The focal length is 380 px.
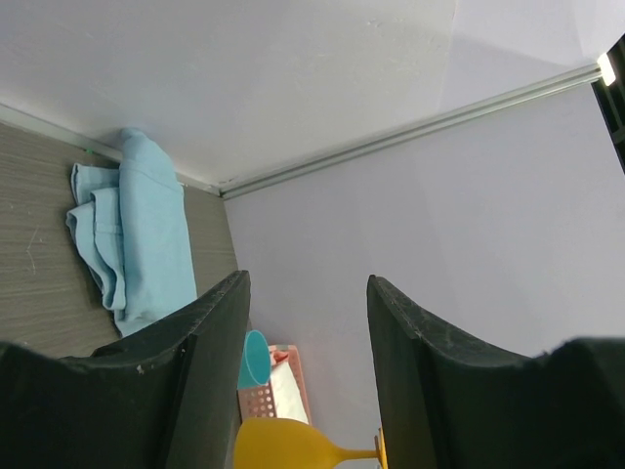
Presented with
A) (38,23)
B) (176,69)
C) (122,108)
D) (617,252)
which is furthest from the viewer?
(617,252)

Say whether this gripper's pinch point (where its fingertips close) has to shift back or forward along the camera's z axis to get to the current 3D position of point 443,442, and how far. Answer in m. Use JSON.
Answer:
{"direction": "back", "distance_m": 0.082}

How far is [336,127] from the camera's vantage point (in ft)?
2.772

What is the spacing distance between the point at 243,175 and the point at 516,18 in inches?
26.33

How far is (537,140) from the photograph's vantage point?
0.897 m

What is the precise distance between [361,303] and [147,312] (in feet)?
1.820

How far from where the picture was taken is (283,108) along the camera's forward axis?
69.8 cm

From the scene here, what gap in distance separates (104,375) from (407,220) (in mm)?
949

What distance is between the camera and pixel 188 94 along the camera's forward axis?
0.577 meters

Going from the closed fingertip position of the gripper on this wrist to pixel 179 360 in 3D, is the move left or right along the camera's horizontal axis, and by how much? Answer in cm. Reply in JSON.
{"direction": "left", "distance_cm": 2.2}

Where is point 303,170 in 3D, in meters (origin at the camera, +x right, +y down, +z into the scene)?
(-0.025, -0.174, 1.012)

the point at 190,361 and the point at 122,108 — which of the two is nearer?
the point at 190,361

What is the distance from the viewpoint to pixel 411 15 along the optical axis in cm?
52.7

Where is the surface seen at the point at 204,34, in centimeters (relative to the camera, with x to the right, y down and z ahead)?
(-13.2, -24.6, 46.2)

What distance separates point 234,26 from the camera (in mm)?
462

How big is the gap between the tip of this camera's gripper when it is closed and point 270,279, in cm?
88.8

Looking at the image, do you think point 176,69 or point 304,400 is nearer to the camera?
point 176,69

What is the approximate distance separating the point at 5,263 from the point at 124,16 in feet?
0.983

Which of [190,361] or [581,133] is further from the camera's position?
[581,133]

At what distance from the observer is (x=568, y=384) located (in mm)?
37

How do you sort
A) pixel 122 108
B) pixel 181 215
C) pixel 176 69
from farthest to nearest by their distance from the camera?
pixel 181 215 > pixel 122 108 > pixel 176 69

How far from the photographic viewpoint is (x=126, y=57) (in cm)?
46.5

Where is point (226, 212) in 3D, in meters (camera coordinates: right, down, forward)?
(-0.243, -0.067, 1.072)

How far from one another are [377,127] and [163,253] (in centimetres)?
57.1

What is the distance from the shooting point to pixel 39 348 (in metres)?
0.426

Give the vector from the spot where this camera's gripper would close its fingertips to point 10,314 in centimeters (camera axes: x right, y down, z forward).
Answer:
(-32.4, 6.7, 25.7)

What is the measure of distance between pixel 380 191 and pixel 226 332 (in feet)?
2.966
